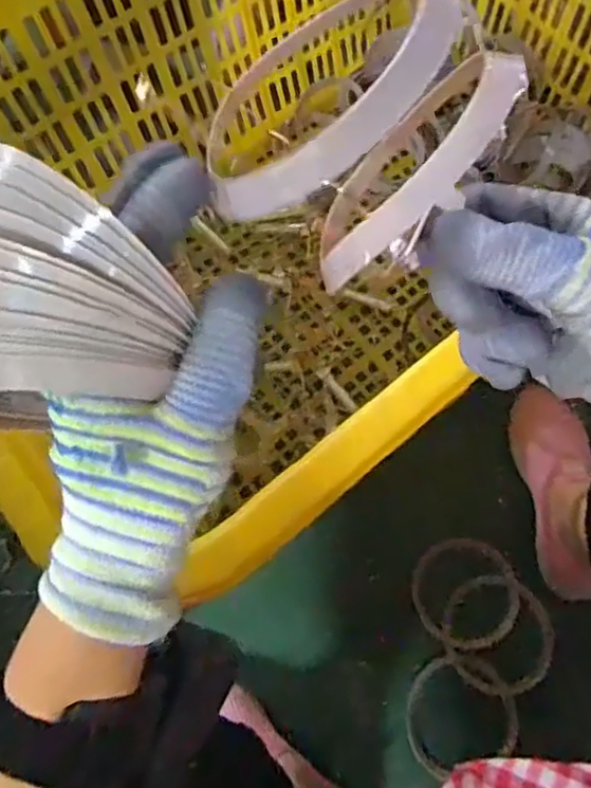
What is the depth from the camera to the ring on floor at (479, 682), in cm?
69.0
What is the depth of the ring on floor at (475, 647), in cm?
72.1
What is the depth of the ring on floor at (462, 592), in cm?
73.7
